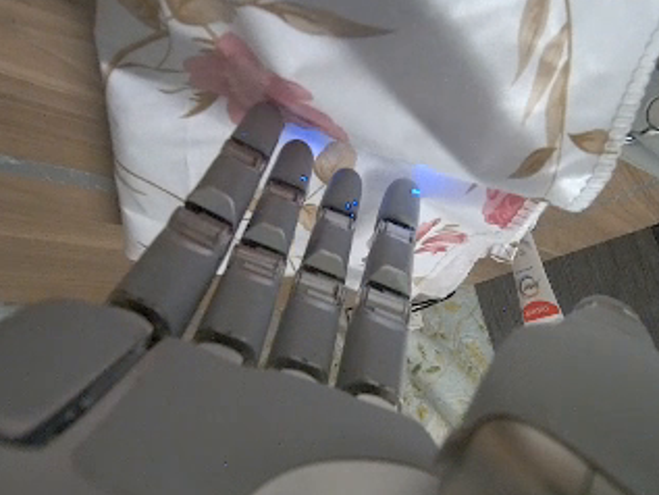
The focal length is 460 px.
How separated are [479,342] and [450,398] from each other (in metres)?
0.14

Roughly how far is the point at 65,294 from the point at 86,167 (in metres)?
0.25

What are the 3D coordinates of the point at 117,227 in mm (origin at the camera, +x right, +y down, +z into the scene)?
(-163, -13, 358)

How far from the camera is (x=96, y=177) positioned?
11.30 inches

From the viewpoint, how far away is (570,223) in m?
0.59

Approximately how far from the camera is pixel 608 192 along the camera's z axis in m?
0.50

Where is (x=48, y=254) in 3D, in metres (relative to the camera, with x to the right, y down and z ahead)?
(-0.227, 0.006, 0.378)

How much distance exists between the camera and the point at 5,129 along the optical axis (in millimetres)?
233

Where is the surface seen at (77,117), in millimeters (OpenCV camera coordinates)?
(-125, -59, 234)

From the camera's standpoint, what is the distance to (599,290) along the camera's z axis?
175.4 cm

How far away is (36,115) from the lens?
0.747ft

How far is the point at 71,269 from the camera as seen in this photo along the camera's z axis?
0.41 m

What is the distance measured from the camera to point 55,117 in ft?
0.76

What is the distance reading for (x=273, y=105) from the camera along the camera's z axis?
0.15m
